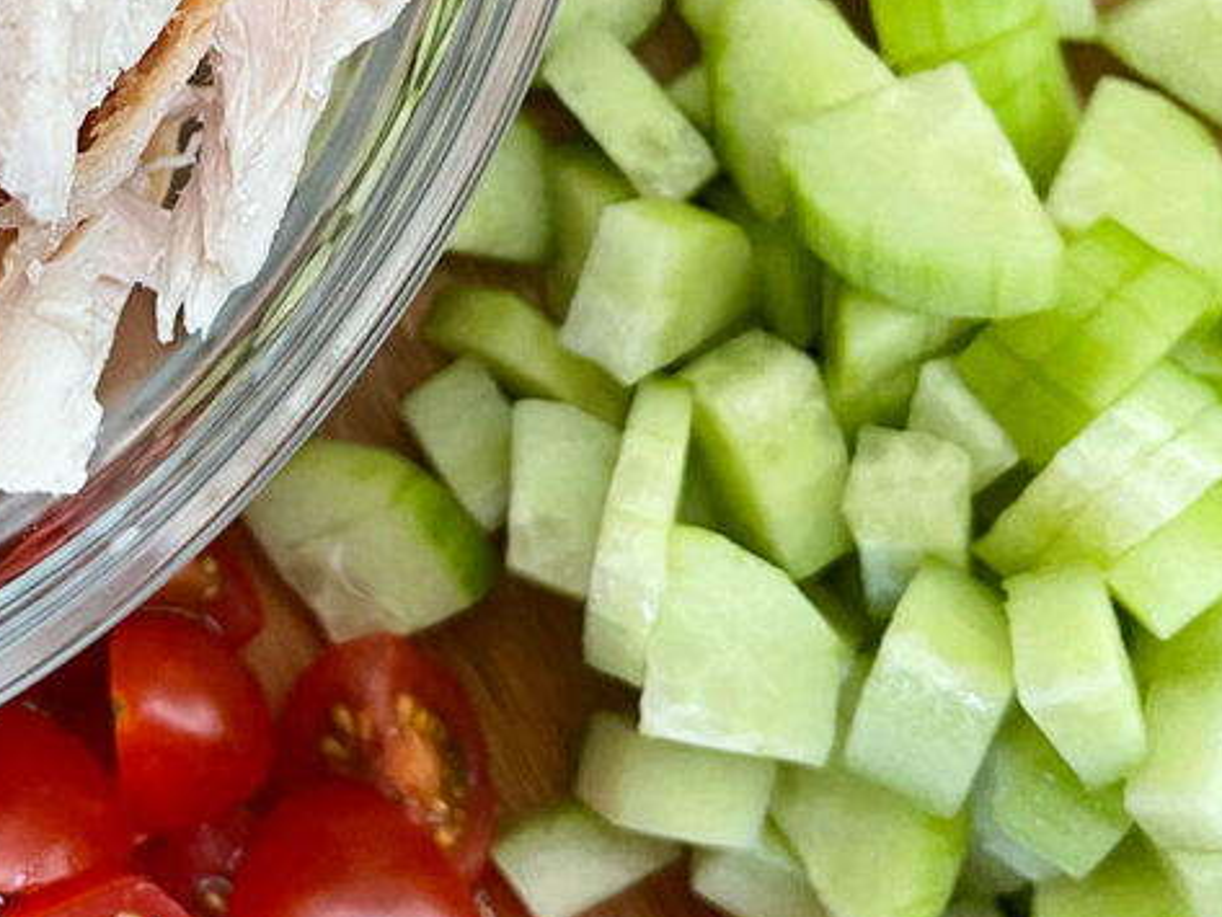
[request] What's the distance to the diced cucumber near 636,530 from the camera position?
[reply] 0.298 m
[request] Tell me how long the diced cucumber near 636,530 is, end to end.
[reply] 0.025 m
